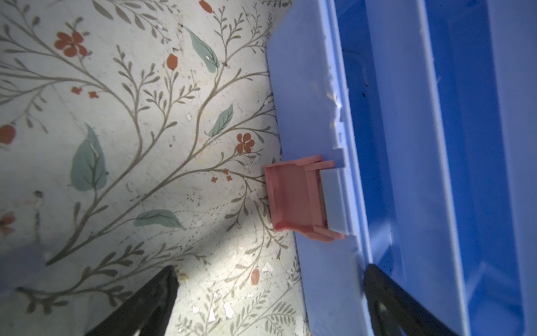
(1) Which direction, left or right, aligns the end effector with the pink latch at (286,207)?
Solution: Right
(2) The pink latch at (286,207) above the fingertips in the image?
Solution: Yes
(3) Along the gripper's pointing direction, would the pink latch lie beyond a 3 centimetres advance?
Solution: Yes
